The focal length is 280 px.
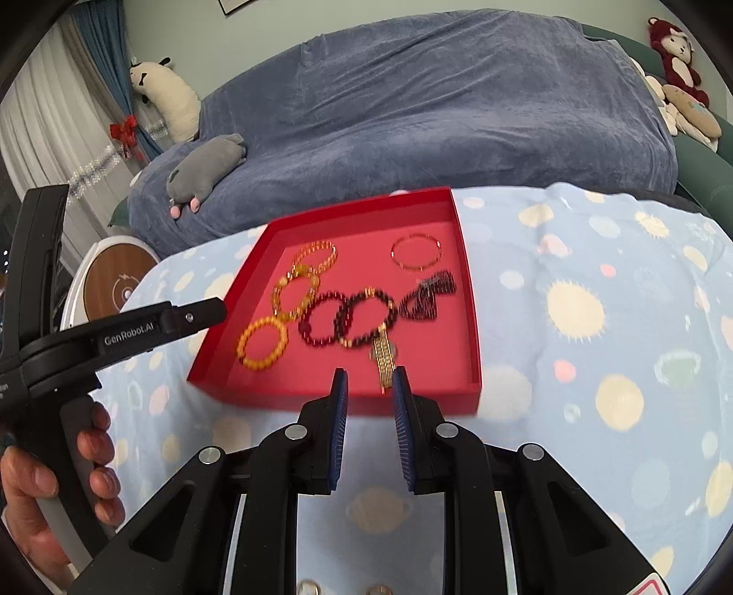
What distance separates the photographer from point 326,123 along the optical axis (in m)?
0.989

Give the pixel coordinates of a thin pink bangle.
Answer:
(417, 252)

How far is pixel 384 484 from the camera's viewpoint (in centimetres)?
16.5

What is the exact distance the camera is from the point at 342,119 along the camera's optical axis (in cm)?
96.3

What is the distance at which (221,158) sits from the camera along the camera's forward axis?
0.997 metres

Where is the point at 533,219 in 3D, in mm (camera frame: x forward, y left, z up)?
(289, -199, 106)

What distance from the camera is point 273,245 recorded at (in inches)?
14.38

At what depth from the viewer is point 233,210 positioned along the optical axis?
2.927ft

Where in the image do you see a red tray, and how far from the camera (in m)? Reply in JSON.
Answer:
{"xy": [320, 369], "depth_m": 0.243}

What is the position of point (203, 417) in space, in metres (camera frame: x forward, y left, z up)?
(0.241, 0.169, -0.112)

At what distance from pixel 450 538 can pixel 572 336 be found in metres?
0.209

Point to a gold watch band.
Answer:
[384,359]

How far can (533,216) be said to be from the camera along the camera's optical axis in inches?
11.46

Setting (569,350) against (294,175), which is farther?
(294,175)

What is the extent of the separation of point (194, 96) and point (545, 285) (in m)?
2.010

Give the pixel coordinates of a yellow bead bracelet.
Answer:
(262, 343)

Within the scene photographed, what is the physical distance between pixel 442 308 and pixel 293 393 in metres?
0.147

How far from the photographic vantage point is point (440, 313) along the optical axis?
0.802ft

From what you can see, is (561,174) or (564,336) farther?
(561,174)

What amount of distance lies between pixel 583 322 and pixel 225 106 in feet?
5.683

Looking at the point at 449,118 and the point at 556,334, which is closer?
the point at 556,334
